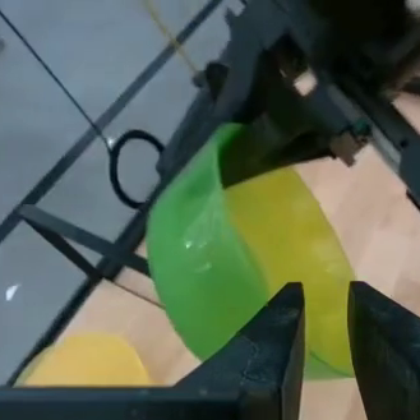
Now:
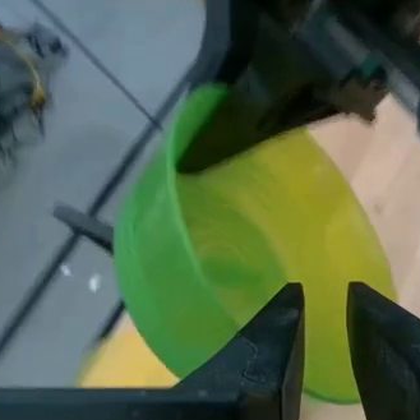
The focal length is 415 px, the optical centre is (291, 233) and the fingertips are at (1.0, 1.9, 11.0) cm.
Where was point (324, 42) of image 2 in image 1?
[326, 104]
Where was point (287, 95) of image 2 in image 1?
[293, 138]
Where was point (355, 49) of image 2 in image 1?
[349, 111]
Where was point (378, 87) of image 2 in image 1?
[363, 140]
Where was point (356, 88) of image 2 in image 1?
[349, 140]
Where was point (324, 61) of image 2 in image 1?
[325, 117]
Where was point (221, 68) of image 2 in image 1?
[239, 111]
